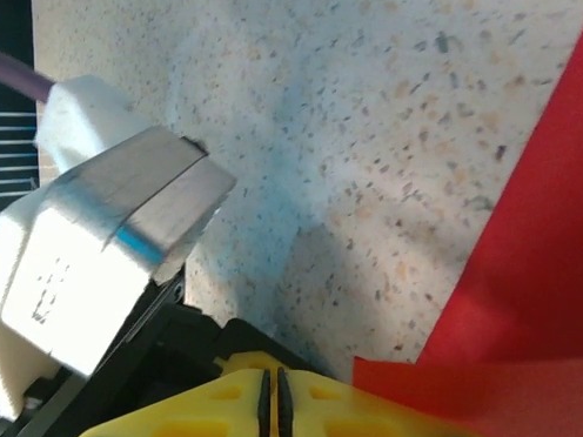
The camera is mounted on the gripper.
Along the viewing direction, how far away is pixel 124,107?
A: 112 mm
B: 217 mm
A
Along the viewing direction, how far away is pixel 96,96?
A: 216 mm
B: 112 mm
C: 418 mm
D: 58 mm
B
Along the viewing direction, how far away is pixel 122,363?
A: 65 mm
B: 122 mm
B
Along the viewing direction, how far away is pixel 115,209?
A: 77 mm
B: 109 mm
C: 54 mm
D: 155 mm
A
Along the viewing direction, how far away is pixel 476,186?
A: 326 mm
B: 186 mm
C: 107 mm
C
Along the viewing direction, how far away is pixel 538,221?
A: 160 mm
B: 96 mm
B
Check whether the distance from the camera to pixel 194,153 exceeds 66 mm.
A: No
B: Yes
B
